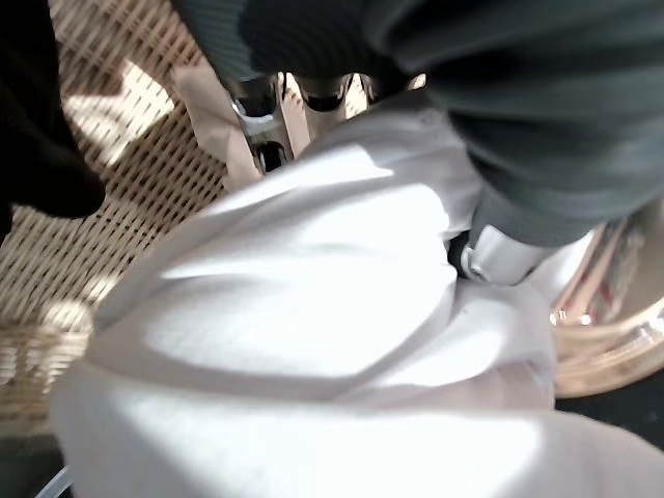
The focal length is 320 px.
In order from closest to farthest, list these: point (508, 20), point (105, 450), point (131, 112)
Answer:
point (508, 20), point (105, 450), point (131, 112)

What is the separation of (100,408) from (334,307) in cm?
5.0

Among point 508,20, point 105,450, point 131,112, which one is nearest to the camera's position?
point 508,20

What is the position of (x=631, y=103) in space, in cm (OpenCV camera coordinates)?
(4.1, -2.3, 4.5)

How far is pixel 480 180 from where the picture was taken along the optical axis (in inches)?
2.74

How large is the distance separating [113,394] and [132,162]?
0.194 metres

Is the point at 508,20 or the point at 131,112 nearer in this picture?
the point at 508,20

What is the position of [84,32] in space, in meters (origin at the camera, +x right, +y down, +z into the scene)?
(-0.133, -0.123, 0.169)

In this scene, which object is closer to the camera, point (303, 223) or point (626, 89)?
point (626, 89)

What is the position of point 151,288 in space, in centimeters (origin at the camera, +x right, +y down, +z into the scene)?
(-4.3, 0.5, 7.5)

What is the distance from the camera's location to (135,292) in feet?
0.254

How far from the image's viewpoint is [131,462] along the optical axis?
0.063m

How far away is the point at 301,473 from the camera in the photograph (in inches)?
2.38

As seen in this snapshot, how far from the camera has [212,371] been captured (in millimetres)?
66

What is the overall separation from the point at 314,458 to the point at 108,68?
22.8 cm

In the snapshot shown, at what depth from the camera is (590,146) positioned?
0.050m

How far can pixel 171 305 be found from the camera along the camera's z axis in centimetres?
7.0

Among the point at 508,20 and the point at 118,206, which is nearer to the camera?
the point at 508,20

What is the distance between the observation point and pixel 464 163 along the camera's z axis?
78 mm

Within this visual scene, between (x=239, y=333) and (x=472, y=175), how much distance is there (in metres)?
0.064

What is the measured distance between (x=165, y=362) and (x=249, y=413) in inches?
0.81

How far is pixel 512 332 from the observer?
0.079 metres
